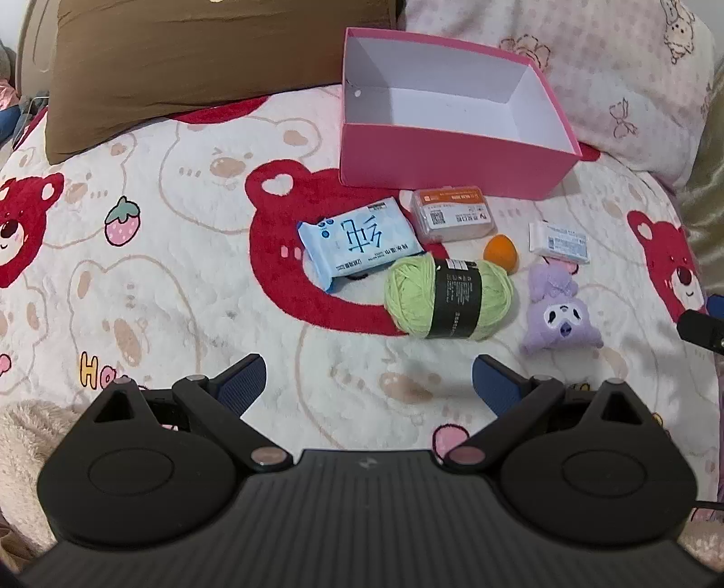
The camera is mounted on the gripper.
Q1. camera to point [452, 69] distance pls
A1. 42.9 centimetres

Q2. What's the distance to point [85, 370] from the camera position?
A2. 27.8 centimetres

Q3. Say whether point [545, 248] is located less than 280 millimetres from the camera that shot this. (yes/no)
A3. no

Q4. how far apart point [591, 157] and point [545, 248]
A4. 26.2 centimetres

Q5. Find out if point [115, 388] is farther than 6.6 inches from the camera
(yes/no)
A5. no

